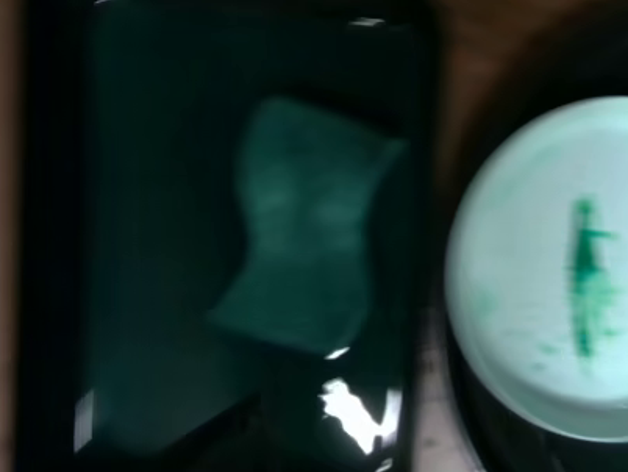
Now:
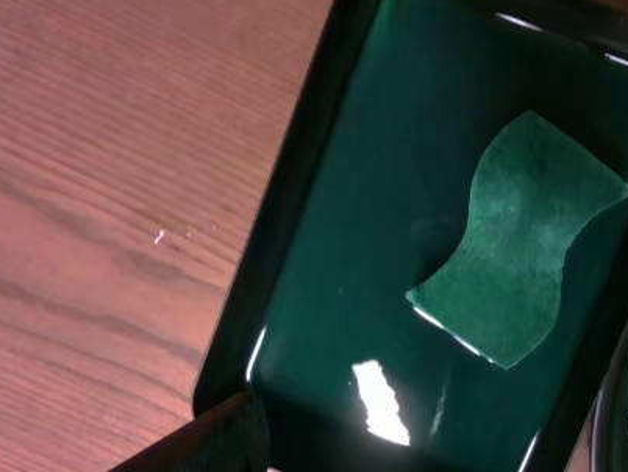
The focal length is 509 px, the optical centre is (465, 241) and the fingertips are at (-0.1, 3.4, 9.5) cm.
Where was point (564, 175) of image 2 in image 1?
[324, 150]
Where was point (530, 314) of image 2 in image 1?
[339, 296]
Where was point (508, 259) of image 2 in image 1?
[298, 249]
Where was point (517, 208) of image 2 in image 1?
[289, 197]
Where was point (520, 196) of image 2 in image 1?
[288, 184]
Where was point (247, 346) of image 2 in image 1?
[67, 413]
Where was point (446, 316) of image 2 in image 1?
[255, 323]
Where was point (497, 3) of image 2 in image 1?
out of view
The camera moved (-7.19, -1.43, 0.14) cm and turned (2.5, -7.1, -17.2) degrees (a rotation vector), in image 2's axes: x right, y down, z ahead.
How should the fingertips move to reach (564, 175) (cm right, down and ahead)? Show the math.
In image 1: (324, 150)
Lens distortion: small
With the camera's turn undone = (324, 150) rotated by (-2.5, 7.1, 17.2) degrees = (419, 147)
Shift in x = 419 - 564 = -145 px
Pixels from centre = 419 - 465 = -46 px
Depth = (focal length * move right - pixels from centre * move ahead) / shift = (509 * (-7.19) - (-46) * 0.14) / (-145) = (-3659.71 - (-6.44)) / (-145) = -3653.27 / (-145) = 25.2 cm
Right of the camera = (x - centre x) * depth / focal length = (564 - 465) * 25.2 / 509 = 4.9 cm
Down from the camera = (y - centre y) * depth / focal length = (175 - 241) * 25.2 / 509 = -3.3 cm
From the fingertips = (right, down, depth) - fingertips = (4.9, -3.3, 25.2) - (-0.1, 3.4, 9.5) = (5.0, -6.7, 15.7) cm
Between the fingers? no
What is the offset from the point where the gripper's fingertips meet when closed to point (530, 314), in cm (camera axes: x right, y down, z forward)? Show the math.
In image 1: (339, 296)
Lens distortion: small
With the camera's turn undone = (339, 296) rotated by (-2.5, 7.1, 17.2) degrees = (389, 287)
Shift in x = 389 - 530 = -141 px
Pixels from centre = 389 - 465 = -76 px
Depth = (focal length * move right - pixels from centre * move ahead) / shift = (509 * (-7.19) - (-76) * 0.14) / (-141) = (-3659.71 - (-10.64)) / (-141) = -3649.07 / (-141) = 25.9 cm
Right of the camera = (x - centre x) * depth / focal length = (530 - 465) * 25.9 / 509 = 3.3 cm
Down from the camera = (y - centre y) * depth / focal length = (314 - 241) * 25.9 / 509 = 3.7 cm
From the fingertips = (right, down, depth) - fingertips = (3.3, 3.7, 25.9) - (-0.1, 3.4, 9.5) = (3.4, 0.3, 16.4) cm
Between the fingers? no
